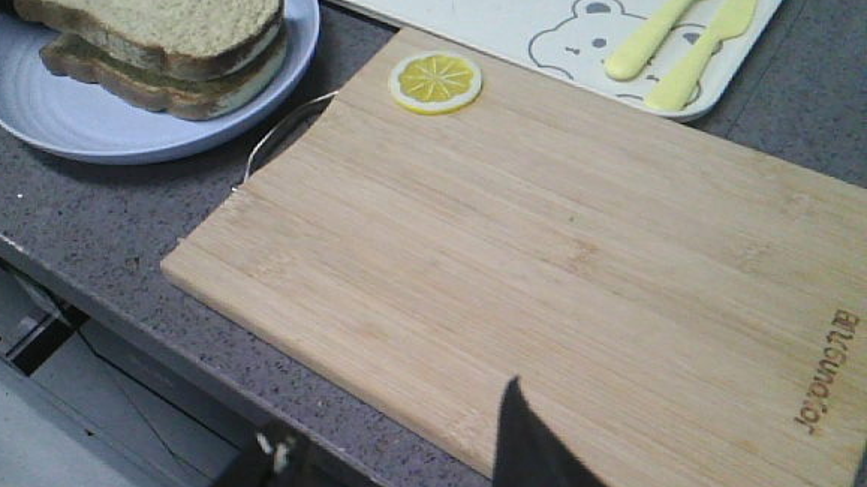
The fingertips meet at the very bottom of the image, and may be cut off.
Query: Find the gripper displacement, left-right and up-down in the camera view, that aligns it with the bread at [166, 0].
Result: Jog 141 mm left and 64 mm up.
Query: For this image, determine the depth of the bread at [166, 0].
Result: The camera is 465 mm from the bread at [166, 0].
